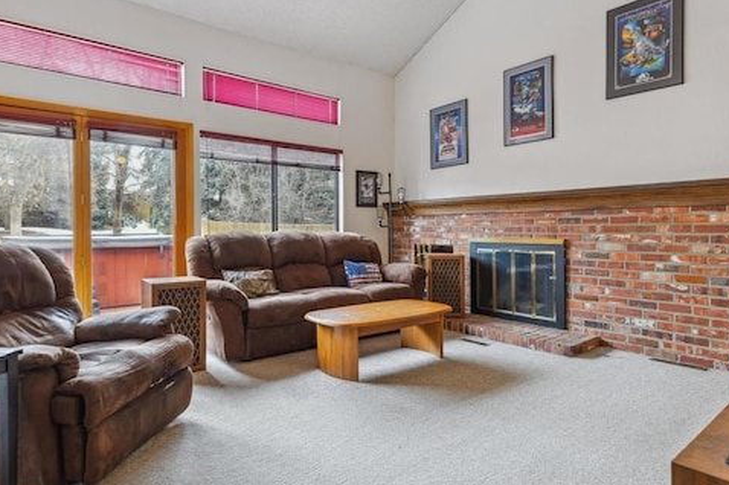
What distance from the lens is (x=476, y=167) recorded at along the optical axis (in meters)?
5.05

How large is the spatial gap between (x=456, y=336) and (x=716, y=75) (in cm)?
277

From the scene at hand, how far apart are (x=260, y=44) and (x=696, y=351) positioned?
4.71 metres

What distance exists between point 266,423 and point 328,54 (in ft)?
14.1

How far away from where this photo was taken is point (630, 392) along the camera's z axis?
294 centimetres

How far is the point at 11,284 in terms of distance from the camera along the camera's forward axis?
2280 millimetres

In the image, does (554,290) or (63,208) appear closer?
(63,208)

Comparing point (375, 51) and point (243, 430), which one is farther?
point (375, 51)

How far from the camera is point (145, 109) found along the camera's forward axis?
13.4ft

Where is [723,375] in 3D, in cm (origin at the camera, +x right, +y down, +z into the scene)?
(240, 90, 334)

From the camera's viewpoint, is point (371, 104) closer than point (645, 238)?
No

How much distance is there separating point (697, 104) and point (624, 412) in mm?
2373

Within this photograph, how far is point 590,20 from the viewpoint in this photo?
13.5 ft

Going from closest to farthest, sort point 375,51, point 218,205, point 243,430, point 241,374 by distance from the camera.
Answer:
1. point 243,430
2. point 241,374
3. point 218,205
4. point 375,51

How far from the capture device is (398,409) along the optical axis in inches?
102

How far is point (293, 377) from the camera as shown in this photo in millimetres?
3110

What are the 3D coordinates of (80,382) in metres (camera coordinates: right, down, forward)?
(-1.06, 0.52, 1.69)

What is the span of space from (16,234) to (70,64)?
4.71 ft

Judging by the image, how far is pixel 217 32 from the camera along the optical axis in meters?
4.52

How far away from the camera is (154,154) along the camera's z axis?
423cm

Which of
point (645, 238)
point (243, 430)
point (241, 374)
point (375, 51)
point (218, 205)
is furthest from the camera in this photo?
point (375, 51)

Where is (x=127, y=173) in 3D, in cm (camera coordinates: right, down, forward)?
(-213, -62, 406)

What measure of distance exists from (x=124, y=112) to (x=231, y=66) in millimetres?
1195
